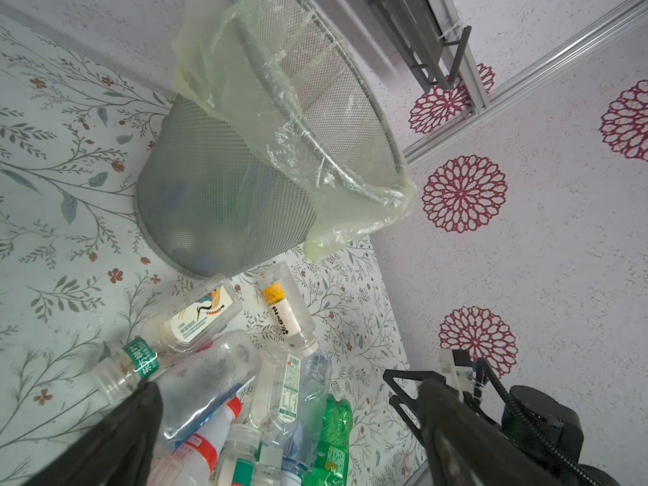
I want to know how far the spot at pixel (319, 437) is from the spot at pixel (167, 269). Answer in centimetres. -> around 30.9 cm
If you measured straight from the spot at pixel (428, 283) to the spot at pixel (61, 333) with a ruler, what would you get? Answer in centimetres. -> around 82.3 cm
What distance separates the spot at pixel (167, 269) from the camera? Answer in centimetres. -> around 35.6 cm
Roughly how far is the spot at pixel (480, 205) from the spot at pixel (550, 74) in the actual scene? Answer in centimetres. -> around 31.1 cm
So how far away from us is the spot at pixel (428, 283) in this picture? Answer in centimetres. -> around 84.3 cm
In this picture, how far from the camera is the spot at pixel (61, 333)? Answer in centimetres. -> around 24.5 cm
